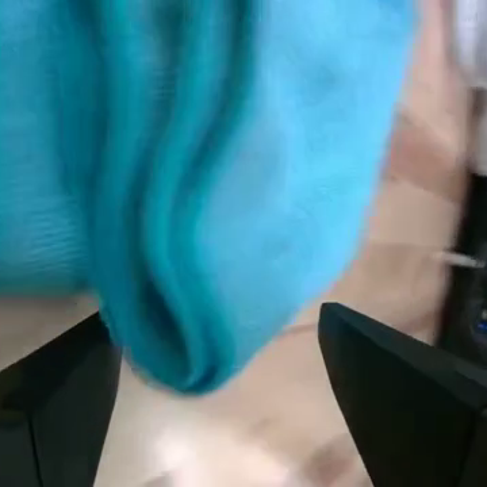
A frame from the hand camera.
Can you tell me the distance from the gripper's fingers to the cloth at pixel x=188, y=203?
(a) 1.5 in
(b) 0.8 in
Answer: (a) 1.5 in
